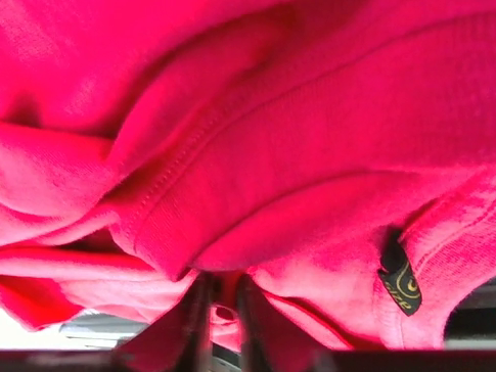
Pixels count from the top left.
The longest measurement of the small black tag is around 1.9cm.
In the real scene, the red cloth @ <107, 140> and the small black tag @ <399, 278> are separated by 8.2cm, point to point.
